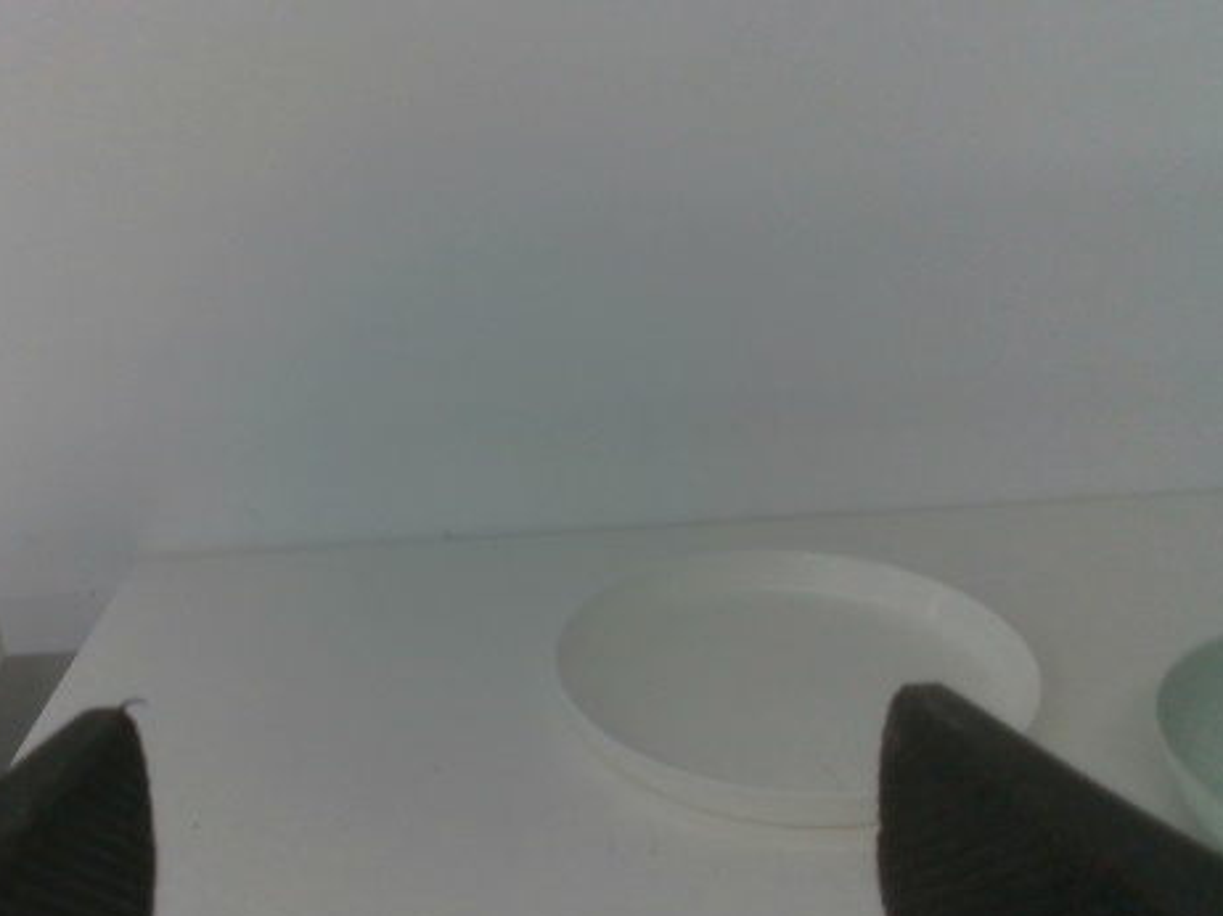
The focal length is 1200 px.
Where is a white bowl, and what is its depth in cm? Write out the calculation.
Pixel: (792, 681)
Opposite edges: (558, 674), (1039, 704)
Size in the image = √((1039 - 558)² + (704 - 674)²) = 482 px
True size ≈ 18.0 cm
Distance from the camera = focal length × true size / size in the image = 1200 × 18.0 / 482 = 44.8 cm
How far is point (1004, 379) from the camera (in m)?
0.622
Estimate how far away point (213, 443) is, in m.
0.637
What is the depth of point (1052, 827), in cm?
8.7
